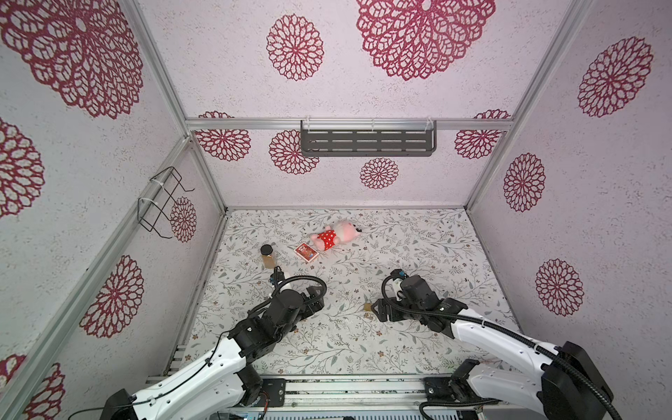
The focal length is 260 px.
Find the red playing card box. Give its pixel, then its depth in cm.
(306, 251), 105.5 cm
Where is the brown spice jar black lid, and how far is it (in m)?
(269, 260), 0.980 m
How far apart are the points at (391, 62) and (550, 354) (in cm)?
84.5
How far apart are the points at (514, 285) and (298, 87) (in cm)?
105.5
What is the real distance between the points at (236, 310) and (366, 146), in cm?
74.9
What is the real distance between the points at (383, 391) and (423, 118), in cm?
91.7
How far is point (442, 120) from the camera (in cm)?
94.6
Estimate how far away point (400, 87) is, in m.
0.870
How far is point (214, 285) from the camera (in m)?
0.978
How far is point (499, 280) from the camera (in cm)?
104.3
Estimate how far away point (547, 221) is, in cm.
82.9
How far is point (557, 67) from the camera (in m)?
0.787
